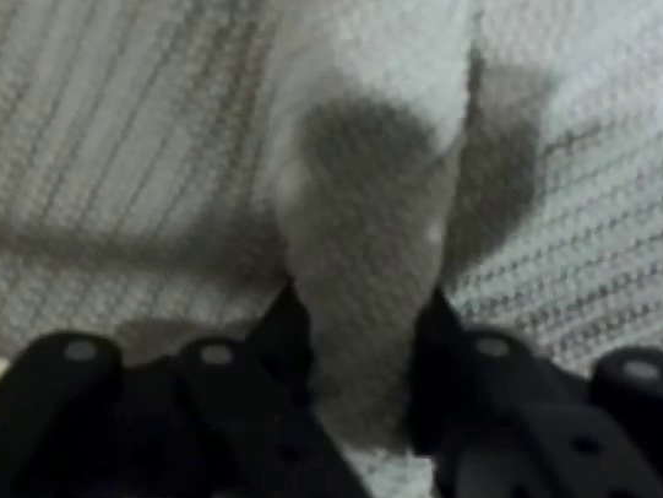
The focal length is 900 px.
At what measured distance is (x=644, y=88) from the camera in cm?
16.9

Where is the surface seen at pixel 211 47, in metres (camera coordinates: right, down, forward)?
(-0.020, -0.034, 0.150)

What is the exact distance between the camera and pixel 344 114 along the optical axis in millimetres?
144

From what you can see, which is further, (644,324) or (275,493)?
(644,324)

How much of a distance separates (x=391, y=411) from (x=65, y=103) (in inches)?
3.13

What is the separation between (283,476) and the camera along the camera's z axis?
96mm

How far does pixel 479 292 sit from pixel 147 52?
7.6 cm

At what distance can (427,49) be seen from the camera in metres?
0.14

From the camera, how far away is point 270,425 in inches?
4.20

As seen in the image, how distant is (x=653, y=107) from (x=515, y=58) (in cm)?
3.0

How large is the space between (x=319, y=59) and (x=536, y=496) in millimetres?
74

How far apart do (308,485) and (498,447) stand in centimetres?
2.9

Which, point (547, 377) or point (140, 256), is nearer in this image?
point (547, 377)

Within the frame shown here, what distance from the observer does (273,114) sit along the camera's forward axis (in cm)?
15.1

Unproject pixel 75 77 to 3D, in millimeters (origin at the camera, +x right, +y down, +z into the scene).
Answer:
(-43, -29, 148)

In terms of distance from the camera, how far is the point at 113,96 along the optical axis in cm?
15.0

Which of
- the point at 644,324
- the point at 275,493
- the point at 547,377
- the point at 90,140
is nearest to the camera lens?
the point at 275,493

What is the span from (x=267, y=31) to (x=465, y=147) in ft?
0.13

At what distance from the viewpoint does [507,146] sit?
0.538ft

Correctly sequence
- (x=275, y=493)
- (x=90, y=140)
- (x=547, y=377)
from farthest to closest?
(x=90, y=140), (x=547, y=377), (x=275, y=493)

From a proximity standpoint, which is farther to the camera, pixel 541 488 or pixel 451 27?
pixel 451 27

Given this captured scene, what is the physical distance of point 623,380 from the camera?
0.417ft

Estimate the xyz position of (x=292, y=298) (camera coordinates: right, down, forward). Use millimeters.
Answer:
(-7, 8, 155)
